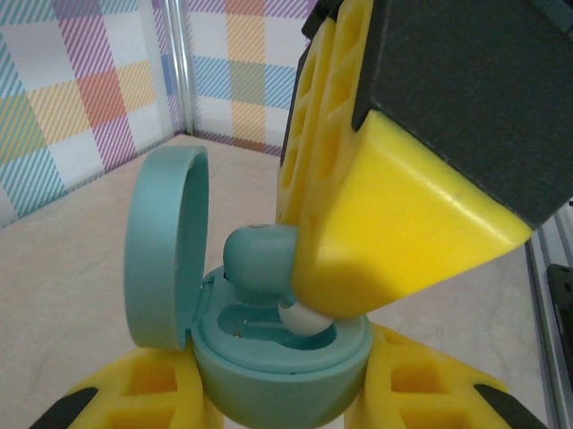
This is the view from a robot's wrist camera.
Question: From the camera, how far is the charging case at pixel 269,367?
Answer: 0.059 m

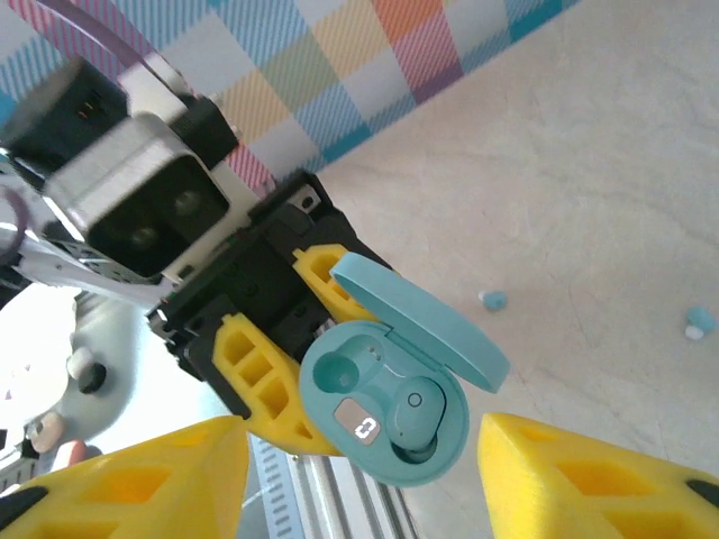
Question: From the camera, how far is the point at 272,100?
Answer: 0.636 m

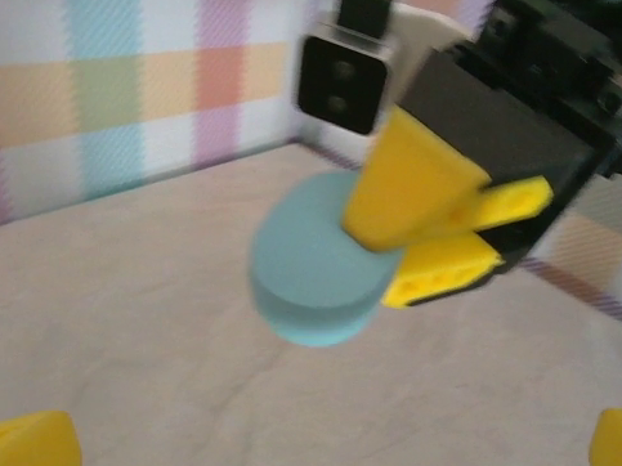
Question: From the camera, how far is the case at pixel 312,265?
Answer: 0.137 m

